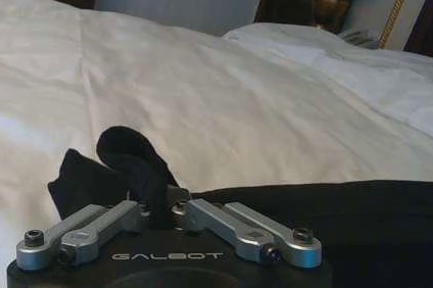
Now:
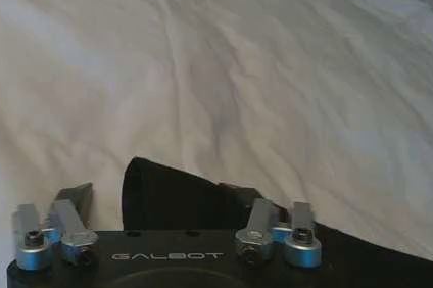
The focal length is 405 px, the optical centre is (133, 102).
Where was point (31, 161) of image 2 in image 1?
out of view
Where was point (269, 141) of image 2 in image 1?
[169, 170]
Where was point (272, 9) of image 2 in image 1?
[185, 78]
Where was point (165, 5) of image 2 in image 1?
[92, 91]
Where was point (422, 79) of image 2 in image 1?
[311, 108]
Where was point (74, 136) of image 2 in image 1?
[23, 182]
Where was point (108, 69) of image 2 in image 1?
[46, 140]
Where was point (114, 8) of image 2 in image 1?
[51, 100]
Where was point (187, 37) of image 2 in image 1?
[106, 110]
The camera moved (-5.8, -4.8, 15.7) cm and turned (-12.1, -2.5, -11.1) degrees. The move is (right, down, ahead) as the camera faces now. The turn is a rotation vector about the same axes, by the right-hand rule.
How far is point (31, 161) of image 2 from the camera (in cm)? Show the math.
Same point in image 1: out of view, so can't triangulate
Depth: about 21.6 cm
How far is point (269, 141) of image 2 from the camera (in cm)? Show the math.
Same point in image 1: (169, 170)
Lens distortion: small
Without the rotation = (169, 170) rotated by (12.1, 2.5, 11.1) degrees = (181, 92)
Shift in x = 181 - 269 = -88 px
Pixels from centre = 181 - 133 = 48 px
Depth = (focal length * move right - pixels from centre * move ahead) / shift = (405 * (-5.8) - 48 * 15.7) / (-88) = (-2349 - 753.6) / (-88) = -3102.6 / (-88) = 35.3 cm
